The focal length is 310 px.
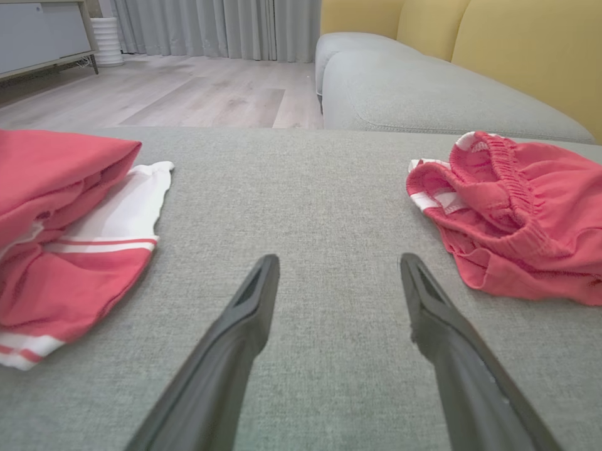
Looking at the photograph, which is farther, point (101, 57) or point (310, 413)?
point (101, 57)

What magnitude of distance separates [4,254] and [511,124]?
28.95 inches

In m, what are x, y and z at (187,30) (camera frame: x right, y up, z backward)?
(-1.147, 1.986, -3.290)

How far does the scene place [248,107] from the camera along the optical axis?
184.8 cm

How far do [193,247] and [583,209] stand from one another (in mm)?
243

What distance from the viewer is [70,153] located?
229 mm

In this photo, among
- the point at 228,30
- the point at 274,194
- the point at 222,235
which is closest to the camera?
the point at 222,235

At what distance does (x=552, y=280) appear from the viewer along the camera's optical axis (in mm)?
154

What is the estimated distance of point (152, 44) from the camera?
336.5 centimetres

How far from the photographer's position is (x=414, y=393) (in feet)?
0.423

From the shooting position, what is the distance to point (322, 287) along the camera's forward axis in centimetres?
17.4

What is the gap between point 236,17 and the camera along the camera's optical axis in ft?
10.519

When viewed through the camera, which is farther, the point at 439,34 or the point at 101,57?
the point at 101,57

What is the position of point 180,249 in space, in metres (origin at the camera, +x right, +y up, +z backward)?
(-0.075, -0.016, -0.203)

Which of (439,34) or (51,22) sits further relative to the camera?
(51,22)

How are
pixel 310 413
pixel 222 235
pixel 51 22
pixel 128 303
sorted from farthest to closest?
1. pixel 51 22
2. pixel 222 235
3. pixel 128 303
4. pixel 310 413

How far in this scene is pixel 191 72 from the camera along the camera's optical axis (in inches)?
105.55

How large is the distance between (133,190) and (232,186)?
76mm

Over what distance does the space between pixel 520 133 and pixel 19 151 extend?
72.8 centimetres

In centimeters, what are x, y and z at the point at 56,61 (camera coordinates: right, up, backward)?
(-156.8, 106.0, -212.2)

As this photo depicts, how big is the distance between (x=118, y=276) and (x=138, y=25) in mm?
4020

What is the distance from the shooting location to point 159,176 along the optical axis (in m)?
0.273

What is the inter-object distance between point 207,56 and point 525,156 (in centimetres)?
381.2
